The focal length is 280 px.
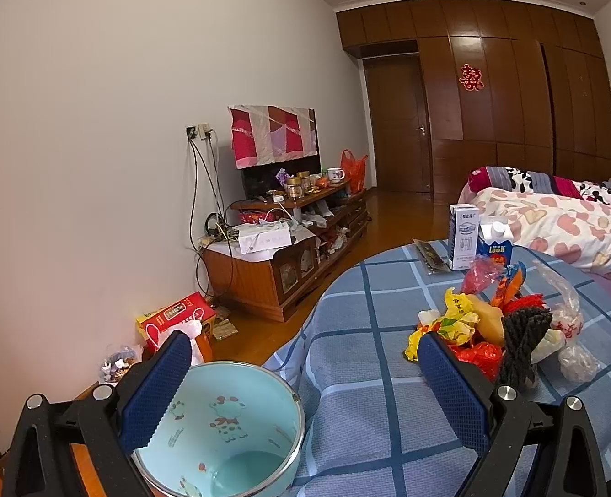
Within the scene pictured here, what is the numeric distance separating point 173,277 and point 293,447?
132.6 cm

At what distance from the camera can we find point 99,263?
3.297 feet

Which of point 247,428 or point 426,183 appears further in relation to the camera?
point 426,183

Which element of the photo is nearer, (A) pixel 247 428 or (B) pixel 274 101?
(A) pixel 247 428

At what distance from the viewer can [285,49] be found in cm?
201.1

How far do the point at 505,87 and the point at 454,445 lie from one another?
3.659m

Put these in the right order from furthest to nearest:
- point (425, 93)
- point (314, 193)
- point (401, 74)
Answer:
point (401, 74)
point (425, 93)
point (314, 193)

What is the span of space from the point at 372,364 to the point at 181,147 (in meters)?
1.435

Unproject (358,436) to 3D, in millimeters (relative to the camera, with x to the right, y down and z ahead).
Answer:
(54, 190, 236)

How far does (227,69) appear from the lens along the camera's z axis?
1.525 metres

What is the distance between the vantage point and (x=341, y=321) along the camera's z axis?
0.416m

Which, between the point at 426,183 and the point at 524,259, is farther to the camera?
the point at 426,183

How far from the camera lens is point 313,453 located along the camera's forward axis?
0.822 ft

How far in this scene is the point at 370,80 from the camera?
3600mm

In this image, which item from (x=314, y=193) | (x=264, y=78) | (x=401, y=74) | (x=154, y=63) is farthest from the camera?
(x=401, y=74)

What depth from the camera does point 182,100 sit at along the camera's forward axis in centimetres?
128.8

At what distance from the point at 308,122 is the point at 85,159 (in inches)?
63.15

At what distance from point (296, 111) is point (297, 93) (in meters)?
0.528

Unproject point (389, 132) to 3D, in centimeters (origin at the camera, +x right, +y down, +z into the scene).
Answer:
(122.6, -169.5, 377.3)

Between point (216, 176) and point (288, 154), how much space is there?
0.542 m

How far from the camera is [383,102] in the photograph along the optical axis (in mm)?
3633

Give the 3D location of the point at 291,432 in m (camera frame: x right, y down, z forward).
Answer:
(-0.020, 0.262, 0.341)

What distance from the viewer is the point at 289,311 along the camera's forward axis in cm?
147.4
